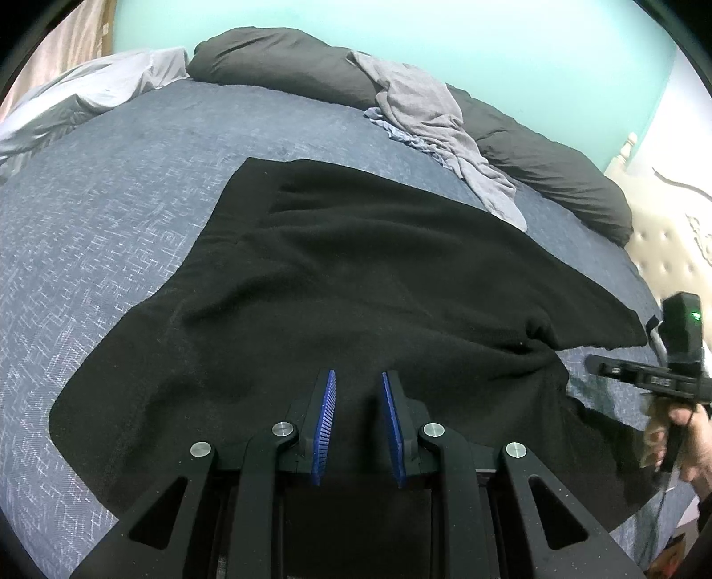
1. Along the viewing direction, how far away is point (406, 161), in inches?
18.5 inches or so.
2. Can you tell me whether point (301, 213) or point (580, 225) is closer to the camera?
It looks like point (301, 213) is nearer.
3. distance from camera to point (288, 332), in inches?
It's roughly 6.4 inches from the lens.
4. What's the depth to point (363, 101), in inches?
I'd say 23.9 inches.
